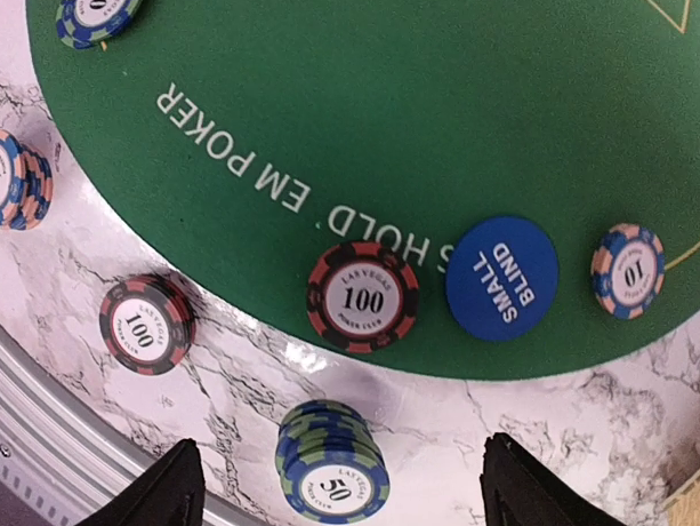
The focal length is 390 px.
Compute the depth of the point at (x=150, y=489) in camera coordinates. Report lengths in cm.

It's roughly 6.5 centimeters from the lens.

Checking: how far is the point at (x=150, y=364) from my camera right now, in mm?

I'd say 139 millimeters.

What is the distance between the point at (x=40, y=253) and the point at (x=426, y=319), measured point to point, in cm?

I'd say 17.4 centimeters.

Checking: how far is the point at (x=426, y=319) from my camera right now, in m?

0.149 meters, roughly.

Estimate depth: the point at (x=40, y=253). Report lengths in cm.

It's roughly 14.2 centimeters from the lens.

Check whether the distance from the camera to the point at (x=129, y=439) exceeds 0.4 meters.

No

